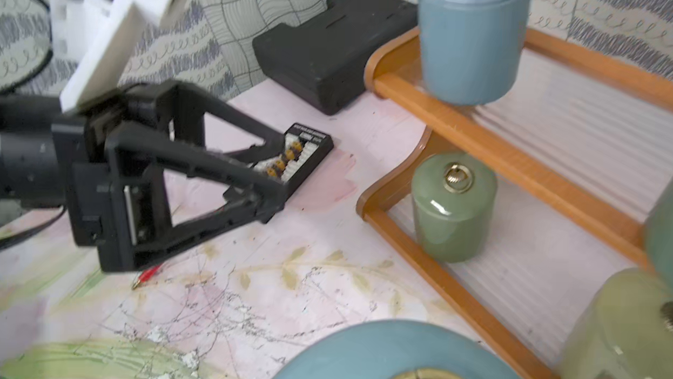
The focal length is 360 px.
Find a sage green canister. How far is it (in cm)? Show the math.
Position in the image: (455, 182)
Opposite edges: (414, 207), (493, 207)
Size in pixels = 493 - 414 = 79 px
Physical size ≈ 6.6 cm
Distance from the camera = focal length * physical size / size in pixels = 360 * 6.6 / 79 = 30.1 cm
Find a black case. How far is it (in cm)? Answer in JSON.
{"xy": [315, 56], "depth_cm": 52.6}
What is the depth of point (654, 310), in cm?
21.6
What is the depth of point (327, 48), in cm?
53.3
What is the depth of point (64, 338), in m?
0.375
